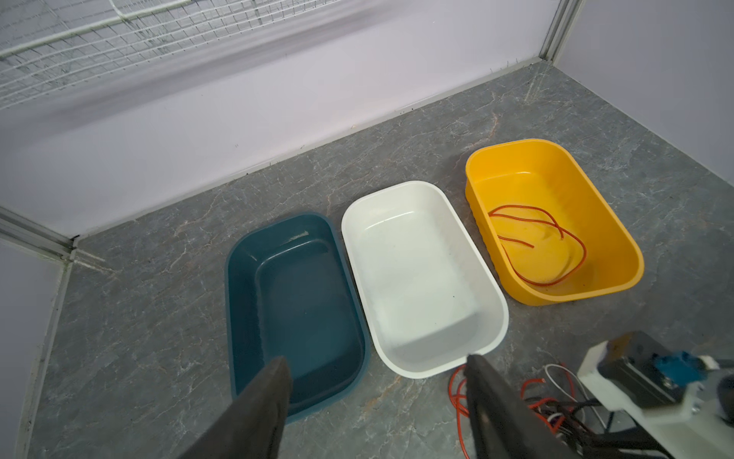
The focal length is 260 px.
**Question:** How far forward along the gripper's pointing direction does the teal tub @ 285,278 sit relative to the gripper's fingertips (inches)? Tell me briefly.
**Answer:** 11.0 inches more.

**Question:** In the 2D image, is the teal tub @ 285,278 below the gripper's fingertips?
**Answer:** No.

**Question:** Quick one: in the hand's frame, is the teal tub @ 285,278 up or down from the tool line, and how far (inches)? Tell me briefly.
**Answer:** Go 6.7 inches down.

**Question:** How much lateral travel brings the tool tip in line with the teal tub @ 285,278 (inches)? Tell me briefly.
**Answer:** Something like 5.3 inches to the left.

